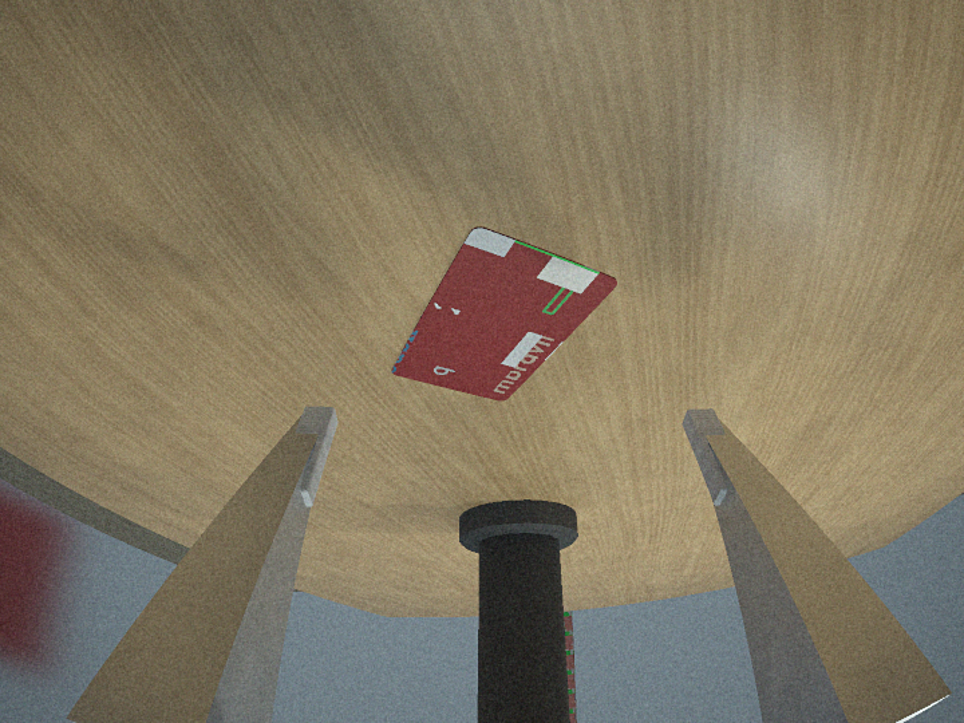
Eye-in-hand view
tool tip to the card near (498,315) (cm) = 4.5
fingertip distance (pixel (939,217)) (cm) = 17.8
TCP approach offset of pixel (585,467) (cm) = 9.0
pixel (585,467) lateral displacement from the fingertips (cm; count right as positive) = +5.2
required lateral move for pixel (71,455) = left
